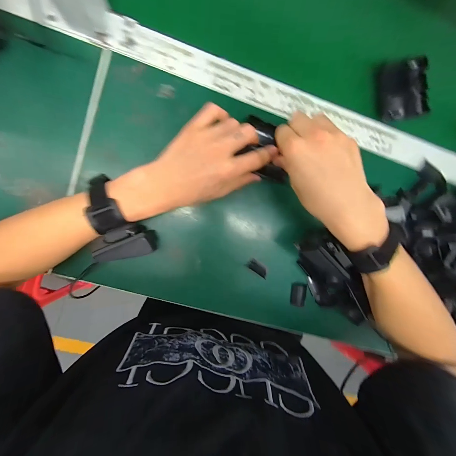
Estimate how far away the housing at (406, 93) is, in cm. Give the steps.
Opposite edges: (402, 59), (402, 120)
Actual span ≈ 8.8 cm
Apparent span = 120 − 59 = 61 px
Focal length ≈ 230 px
Depth = focal length × actual span ÷ apparent span = 230 × 8.8 ÷ 61 = 33.2 cm
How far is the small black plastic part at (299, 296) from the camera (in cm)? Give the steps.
Opposite edges: (298, 282), (298, 307)
Actual span ≈ 3.9 cm
Apparent span = 307 − 282 = 25 px
Depth = focal length × actual span ÷ apparent span = 230 × 3.9 ÷ 25 = 35.9 cm
